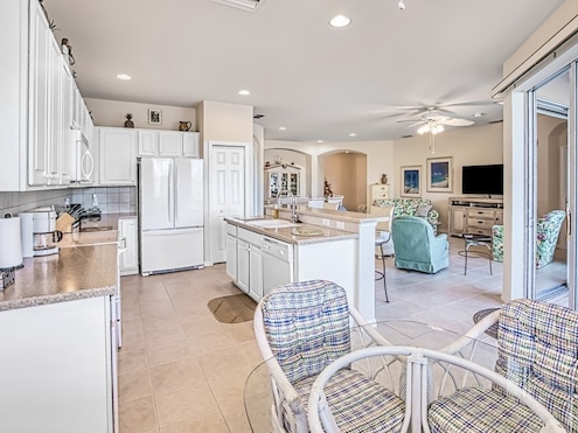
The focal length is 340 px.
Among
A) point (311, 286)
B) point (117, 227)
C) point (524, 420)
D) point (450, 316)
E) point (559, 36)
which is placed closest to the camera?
point (524, 420)

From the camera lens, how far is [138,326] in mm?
3374

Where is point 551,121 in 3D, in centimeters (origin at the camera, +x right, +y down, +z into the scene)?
(388, -140, 489)

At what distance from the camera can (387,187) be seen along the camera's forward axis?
1039 cm

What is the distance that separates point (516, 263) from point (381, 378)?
2.74 metres

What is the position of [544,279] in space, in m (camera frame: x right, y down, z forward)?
(3.47, 0.85, 4.53)

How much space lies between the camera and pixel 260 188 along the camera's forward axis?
8296mm

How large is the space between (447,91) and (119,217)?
200 inches

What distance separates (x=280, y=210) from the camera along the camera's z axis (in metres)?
4.61

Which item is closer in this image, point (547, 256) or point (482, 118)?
point (547, 256)

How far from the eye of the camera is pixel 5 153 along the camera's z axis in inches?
57.6

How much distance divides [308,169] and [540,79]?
27.6 feet

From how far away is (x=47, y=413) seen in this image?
1574mm

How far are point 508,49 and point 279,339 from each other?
11.8 feet

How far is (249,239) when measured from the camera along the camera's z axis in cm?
385

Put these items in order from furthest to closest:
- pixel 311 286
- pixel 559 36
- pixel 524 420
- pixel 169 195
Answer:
pixel 169 195, pixel 559 36, pixel 311 286, pixel 524 420

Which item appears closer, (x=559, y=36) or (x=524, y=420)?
(x=524, y=420)

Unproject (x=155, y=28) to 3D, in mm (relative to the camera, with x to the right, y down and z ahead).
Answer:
(-1142, -1624, 3006)

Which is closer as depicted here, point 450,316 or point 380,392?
point 380,392

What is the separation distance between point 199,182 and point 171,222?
728 millimetres

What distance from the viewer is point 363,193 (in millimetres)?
11808

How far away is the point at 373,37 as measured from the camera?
3.12 meters

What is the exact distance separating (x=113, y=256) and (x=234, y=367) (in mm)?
1172
